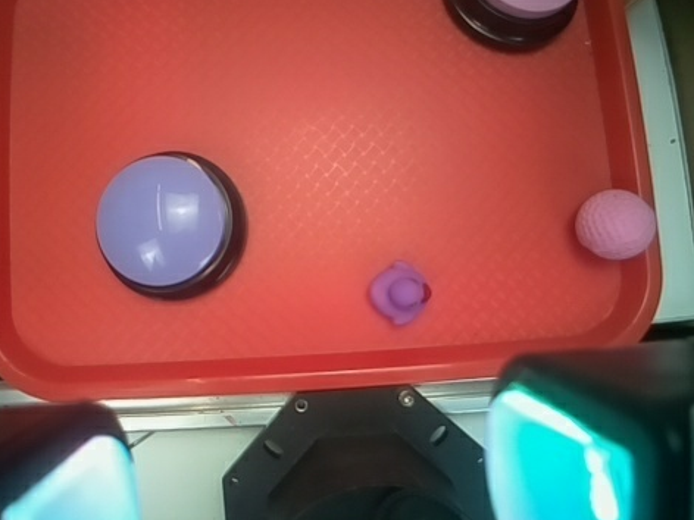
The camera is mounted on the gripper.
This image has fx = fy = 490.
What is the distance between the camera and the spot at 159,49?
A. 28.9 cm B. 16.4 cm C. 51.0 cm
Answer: A
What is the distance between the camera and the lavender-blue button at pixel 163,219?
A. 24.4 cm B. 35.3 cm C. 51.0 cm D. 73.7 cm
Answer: A
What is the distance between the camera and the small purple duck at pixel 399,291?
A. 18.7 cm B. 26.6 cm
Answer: B
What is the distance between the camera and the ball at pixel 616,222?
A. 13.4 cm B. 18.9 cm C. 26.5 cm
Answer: C
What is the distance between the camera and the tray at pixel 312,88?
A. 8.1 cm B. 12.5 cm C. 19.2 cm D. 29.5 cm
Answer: D
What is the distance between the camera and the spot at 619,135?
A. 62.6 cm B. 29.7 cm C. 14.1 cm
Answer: B
